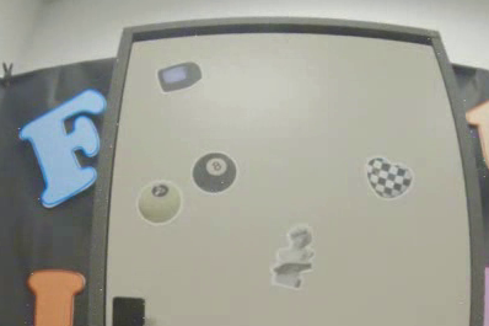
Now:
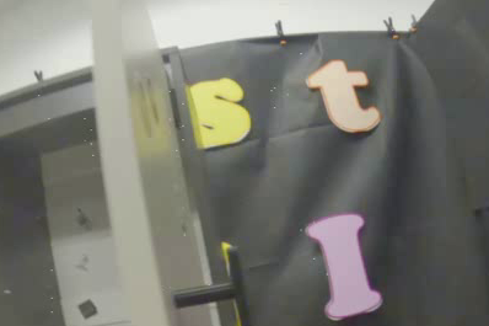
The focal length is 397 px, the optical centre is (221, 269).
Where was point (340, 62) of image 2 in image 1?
out of view
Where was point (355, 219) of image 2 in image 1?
out of view
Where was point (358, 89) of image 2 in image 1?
out of view
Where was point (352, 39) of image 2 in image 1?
out of view
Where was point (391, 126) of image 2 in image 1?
out of view
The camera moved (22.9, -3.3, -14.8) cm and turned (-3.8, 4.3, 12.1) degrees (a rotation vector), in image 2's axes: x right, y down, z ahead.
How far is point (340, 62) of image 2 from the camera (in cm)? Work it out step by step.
Match in image 1: out of view, so can't triangulate
Depth ≈ 94.8 cm
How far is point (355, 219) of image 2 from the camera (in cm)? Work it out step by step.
Match in image 1: out of view, so can't triangulate
Depth ≈ 94.9 cm
